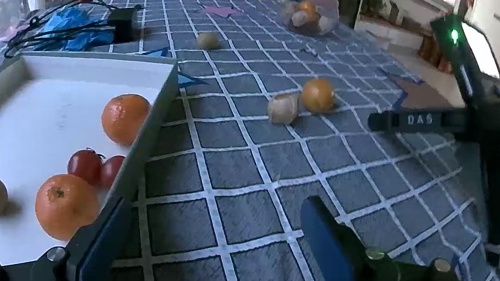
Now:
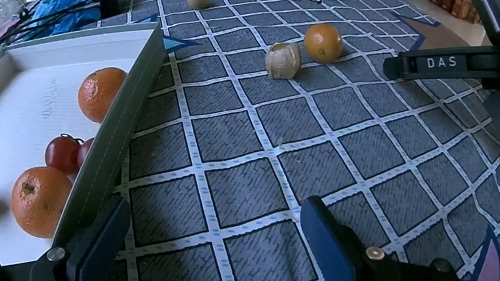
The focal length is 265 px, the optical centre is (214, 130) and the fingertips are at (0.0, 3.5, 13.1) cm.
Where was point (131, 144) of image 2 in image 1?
[146, 166]
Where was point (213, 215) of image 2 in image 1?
[221, 233]
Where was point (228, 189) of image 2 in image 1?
[234, 213]
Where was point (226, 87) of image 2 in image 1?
[232, 126]
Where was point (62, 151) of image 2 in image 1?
[86, 164]
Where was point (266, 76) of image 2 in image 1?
[267, 120]
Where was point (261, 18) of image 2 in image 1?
[263, 66]
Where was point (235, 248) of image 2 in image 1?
[240, 261]
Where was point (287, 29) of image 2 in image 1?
[286, 79]
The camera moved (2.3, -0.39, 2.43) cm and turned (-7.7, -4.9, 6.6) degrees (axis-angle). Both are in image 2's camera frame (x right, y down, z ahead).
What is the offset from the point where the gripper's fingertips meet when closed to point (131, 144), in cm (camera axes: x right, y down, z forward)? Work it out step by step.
Match in image 1: (146, 166)
Lens distortion: small
Without the rotation = (146, 166) rotated by (7.7, 4.9, -6.6) degrees = (173, 136)
Shift in x = 173 − 131 = 42 px
Pixels from centre = 173 − 214 = -41 px
Depth = (focal length × move right − pixels from centre × move ahead) ÷ shift = (265 × 2.3 − (-41) × 2.43) ÷ 42 = (609.5 − (-99.63)) ÷ 42 = 709.13 ÷ 42 = 16.9 cm
Right of the camera ≈ -5.5 cm
Down from the camera ≈ 0.9 cm
Offset = (right, down, depth) − fingertips = (-5.5, 0.9, 16.9) − (0.0, 3.5, 13.1) = (-5.5, -2.6, 3.8) cm
Would the fingertips close on that exact spot? no
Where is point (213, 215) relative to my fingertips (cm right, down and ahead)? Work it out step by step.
Match in image 1: (221, 233)
Lens distortion: small
Without the rotation = (221, 233) rotated by (7.7, 4.9, -6.6) degrees = (252, 192)
Shift in x = 252 − 213 = 39 px
Pixels from centre = 252 − 214 = 38 px
Depth = (focal length × move right − pixels from centre × move ahead) ÷ shift = (265 × 2.3 − 38 × 2.43) ÷ 39 = (609.5 − 92.34) ÷ 39 = 517.16 ÷ 39 = 13.3 cm
Right of the camera = (x − centre x) × depth ÷ focal length = (213 − 214) × 13.3 ÷ 265 = -0.1 cm
Down from the camera = (y − centre y) × depth ÷ focal length = (215 − 130) × 13.3 ÷ 265 = 4.3 cm
Offset = (right, down, depth) − fingertips = (-0.1, 4.3, 13.3) − (0.0, 3.5, 13.1) = (-0.1, 0.8, 0.2) cm
Would the fingertips close on that exact spot? yes
